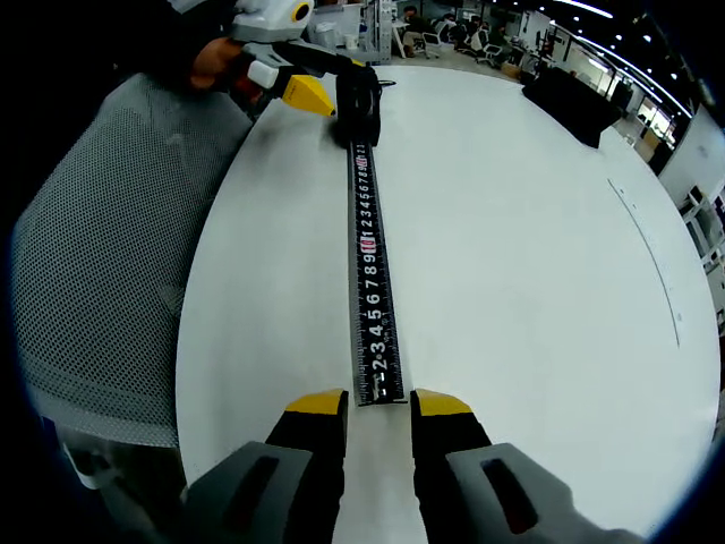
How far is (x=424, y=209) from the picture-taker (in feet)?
0.630

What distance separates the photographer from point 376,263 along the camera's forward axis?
0.157 meters

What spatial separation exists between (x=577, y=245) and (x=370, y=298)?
0.703ft

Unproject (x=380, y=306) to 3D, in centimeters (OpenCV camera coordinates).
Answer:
(0.5, 1.7, 14.3)

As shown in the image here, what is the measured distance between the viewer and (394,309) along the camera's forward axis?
0.154 metres

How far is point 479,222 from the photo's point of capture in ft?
0.608

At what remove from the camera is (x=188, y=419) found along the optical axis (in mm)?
117

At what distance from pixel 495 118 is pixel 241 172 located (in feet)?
1.237

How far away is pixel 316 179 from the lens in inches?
8.41

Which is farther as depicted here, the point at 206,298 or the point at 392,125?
the point at 392,125

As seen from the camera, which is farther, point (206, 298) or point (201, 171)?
point (201, 171)

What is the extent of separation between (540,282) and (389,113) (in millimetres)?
282

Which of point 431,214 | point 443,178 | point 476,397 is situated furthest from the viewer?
point 443,178

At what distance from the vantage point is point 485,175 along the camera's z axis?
0.214m

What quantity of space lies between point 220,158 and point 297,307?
0.258 meters

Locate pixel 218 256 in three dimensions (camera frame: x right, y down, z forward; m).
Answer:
(-0.134, -0.019, 0.178)

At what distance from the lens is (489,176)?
214 mm

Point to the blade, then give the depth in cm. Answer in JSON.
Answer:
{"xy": [368, 261], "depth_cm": 15.7}
